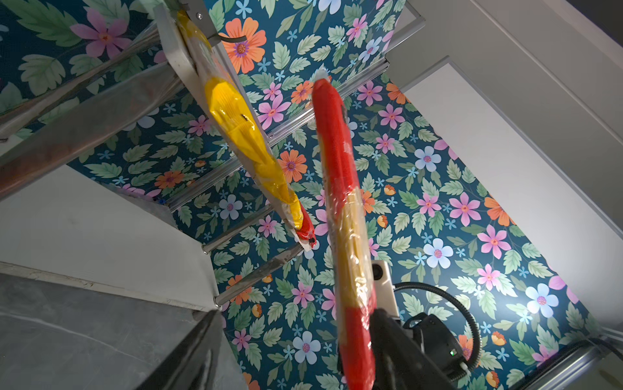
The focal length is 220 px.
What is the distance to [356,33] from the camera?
0.62 m

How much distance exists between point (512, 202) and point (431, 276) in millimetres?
362

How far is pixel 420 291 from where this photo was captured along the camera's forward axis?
0.68 meters

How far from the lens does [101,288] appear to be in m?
0.33

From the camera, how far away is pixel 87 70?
359 millimetres

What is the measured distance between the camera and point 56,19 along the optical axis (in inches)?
11.64

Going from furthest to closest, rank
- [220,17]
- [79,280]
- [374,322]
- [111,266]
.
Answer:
1. [220,17]
2. [111,266]
3. [79,280]
4. [374,322]

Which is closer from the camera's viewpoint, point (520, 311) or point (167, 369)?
point (167, 369)

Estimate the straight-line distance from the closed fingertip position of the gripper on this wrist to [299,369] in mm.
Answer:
738

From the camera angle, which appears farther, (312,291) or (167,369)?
(312,291)

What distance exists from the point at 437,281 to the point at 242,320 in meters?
0.64

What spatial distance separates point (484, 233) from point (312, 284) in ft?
1.89

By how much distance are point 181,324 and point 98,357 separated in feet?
0.66

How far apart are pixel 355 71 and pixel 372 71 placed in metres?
0.08

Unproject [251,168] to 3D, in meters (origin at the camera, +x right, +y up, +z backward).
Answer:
(-0.064, 0.036, -0.290)

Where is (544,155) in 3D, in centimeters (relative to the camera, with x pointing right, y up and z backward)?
(83.3, 13.3, -73.7)

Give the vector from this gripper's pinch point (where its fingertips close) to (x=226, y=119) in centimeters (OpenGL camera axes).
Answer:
(-6.5, 11.7, -10.4)

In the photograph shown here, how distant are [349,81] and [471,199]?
1.880 ft

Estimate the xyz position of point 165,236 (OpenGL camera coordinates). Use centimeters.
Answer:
(-32.6, -8.7, -53.0)

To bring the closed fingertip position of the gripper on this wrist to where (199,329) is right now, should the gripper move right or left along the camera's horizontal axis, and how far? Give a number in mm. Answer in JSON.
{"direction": "left", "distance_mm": 34}

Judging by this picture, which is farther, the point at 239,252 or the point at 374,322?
the point at 239,252

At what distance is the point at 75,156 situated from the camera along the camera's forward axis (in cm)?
21.2

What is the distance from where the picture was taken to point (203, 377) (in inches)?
2.70

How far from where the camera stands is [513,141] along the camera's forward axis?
2.494 ft

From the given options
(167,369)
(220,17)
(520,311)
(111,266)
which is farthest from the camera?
(520,311)

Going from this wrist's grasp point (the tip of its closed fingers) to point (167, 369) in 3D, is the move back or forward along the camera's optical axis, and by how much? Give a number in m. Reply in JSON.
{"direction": "back", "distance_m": 0.035}

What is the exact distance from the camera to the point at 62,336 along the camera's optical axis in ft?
1.00
